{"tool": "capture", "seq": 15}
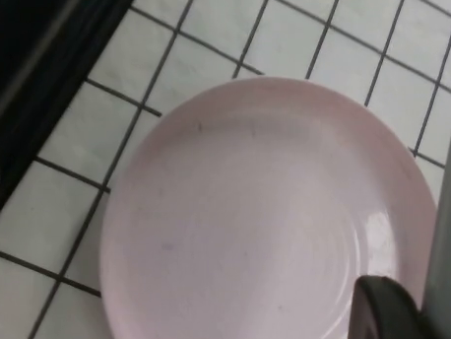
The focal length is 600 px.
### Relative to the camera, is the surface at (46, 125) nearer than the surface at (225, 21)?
yep

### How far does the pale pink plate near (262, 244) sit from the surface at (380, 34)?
154 mm

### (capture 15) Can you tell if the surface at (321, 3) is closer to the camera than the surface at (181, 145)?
nope

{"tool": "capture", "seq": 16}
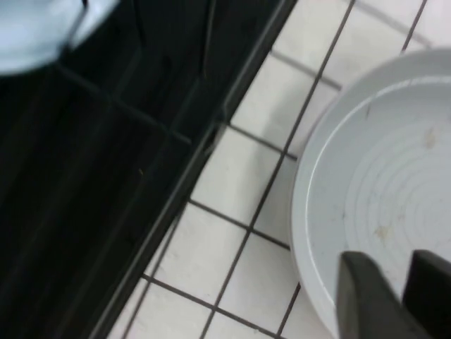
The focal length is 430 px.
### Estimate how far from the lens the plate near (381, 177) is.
247 mm

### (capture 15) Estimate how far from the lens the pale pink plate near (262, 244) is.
310 mm

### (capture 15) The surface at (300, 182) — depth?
326 mm

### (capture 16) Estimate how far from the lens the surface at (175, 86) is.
233 mm

